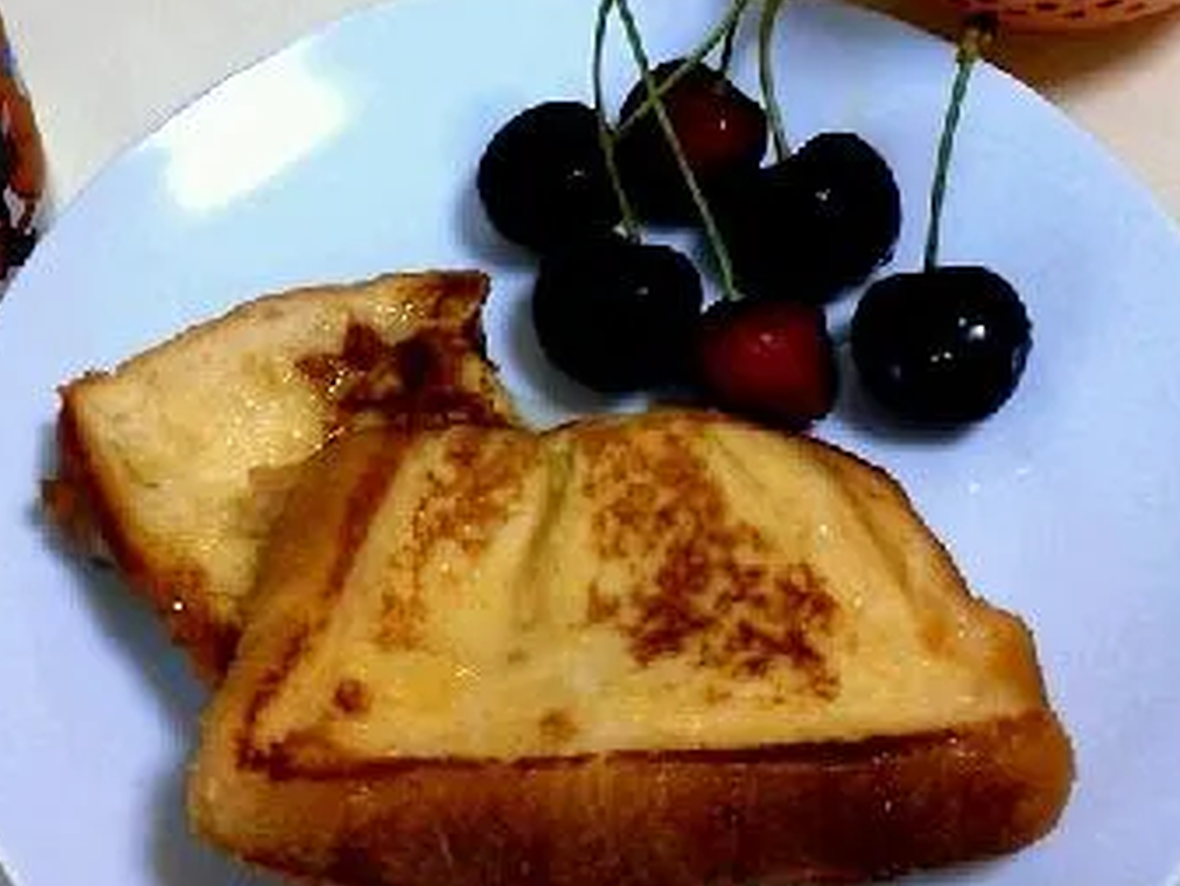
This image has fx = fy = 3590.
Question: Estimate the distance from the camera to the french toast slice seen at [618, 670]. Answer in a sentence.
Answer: The camera's distance to the french toast slice seen at [618, 670] comes out to 48.5 cm.

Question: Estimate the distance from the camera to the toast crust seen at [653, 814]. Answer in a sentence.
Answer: The camera's distance to the toast crust seen at [653, 814] comes out to 46.8 cm.

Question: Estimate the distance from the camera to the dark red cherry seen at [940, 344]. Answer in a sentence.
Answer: The camera's distance to the dark red cherry seen at [940, 344] comes out to 50.8 cm.

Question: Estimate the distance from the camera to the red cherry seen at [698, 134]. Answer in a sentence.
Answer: The camera's distance to the red cherry seen at [698, 134] comes out to 53.9 cm.

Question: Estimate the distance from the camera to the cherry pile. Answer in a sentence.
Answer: The camera's distance to the cherry pile comes out to 53.5 cm.

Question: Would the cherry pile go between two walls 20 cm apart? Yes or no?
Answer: Yes.

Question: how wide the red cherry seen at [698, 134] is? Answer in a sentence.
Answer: The real-world width of the red cherry seen at [698, 134] is close to 2.2 cm.

